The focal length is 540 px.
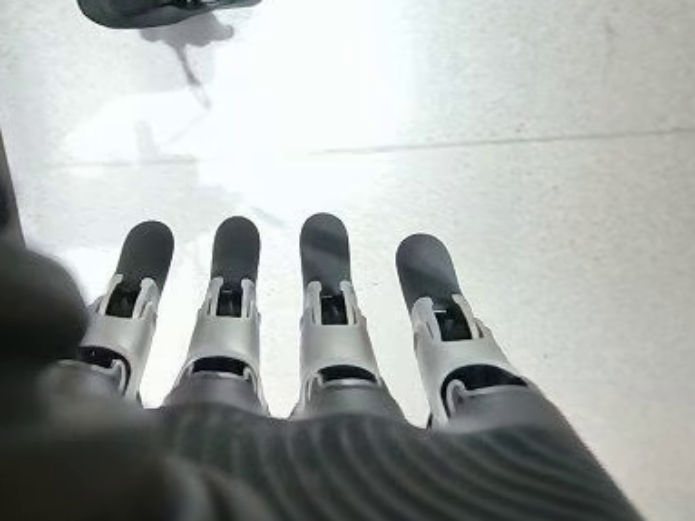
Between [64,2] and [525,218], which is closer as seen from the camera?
[64,2]

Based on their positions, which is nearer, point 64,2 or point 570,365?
point 64,2

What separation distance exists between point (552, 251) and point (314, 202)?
26.9 cm

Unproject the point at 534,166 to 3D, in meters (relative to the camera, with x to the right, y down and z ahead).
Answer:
(0.189, -0.099, 0.612)

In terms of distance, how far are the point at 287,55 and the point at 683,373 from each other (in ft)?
1.980

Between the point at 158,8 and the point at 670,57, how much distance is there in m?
0.489

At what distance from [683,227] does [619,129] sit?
0.138 m

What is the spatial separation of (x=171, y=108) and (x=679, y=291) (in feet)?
1.964

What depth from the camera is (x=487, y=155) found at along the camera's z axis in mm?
601

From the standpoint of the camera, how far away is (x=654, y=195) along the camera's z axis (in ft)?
2.111

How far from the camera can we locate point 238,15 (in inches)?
19.80

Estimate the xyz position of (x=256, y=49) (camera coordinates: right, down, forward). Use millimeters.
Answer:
(-88, -208, 518)

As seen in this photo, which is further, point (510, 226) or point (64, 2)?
point (510, 226)

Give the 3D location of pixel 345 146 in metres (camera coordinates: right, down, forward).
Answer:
(-0.003, -0.120, 0.574)

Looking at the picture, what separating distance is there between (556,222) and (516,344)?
0.506 feet

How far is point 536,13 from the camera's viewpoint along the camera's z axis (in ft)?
1.808

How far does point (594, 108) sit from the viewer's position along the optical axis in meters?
0.596

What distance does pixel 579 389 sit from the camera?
0.740m

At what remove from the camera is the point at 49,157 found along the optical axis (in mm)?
517

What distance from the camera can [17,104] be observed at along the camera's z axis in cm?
49.0

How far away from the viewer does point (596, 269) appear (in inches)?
26.44
